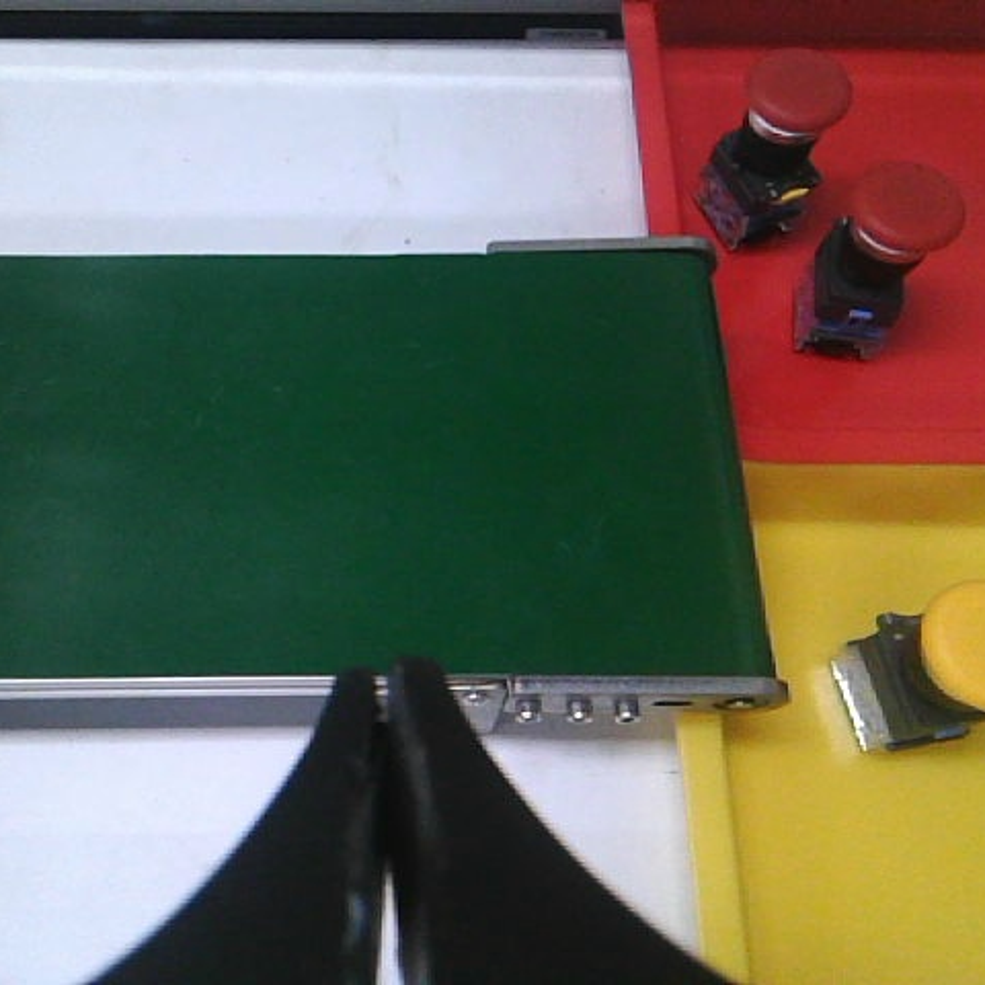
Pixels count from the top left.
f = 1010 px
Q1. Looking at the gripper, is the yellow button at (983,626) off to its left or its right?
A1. right

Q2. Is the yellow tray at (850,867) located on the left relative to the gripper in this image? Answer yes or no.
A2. no

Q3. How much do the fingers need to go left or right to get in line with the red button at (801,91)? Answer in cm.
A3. right by 14.8 cm

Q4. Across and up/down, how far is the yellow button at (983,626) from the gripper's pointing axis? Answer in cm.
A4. right by 16.5 cm; down by 7.1 cm

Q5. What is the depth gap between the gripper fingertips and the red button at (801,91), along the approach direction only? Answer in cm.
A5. roughly 29.9 cm

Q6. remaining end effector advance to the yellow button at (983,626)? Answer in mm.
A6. roughly 156 mm

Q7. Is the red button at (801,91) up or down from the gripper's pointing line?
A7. up

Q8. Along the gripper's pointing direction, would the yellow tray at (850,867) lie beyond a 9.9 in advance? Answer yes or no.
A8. no

